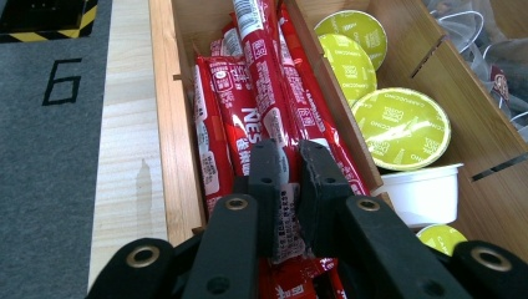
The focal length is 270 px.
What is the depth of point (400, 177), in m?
0.13
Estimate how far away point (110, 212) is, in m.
0.17
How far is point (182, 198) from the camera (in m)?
0.10
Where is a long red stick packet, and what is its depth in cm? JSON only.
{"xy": [213, 152], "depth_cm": 10.9}
